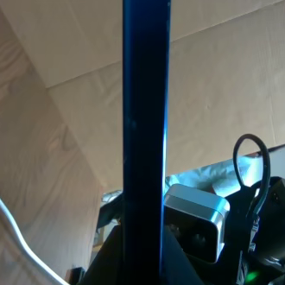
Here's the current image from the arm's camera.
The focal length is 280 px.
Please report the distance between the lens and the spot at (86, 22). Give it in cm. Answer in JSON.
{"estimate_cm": 70.3}

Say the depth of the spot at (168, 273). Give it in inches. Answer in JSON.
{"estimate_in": 2.5}

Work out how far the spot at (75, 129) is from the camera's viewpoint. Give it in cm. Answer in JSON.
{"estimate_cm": 86.8}

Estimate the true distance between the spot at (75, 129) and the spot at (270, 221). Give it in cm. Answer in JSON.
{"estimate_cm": 71.4}

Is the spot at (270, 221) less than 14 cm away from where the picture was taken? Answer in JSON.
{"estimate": false}

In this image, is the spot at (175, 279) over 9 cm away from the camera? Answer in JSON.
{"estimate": false}

